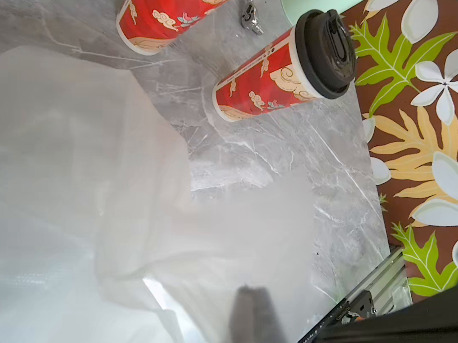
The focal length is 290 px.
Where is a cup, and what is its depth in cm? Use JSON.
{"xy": [304, 68], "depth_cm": 27.7}
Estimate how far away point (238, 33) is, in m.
0.465
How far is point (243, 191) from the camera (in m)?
0.415
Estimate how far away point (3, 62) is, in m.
0.251
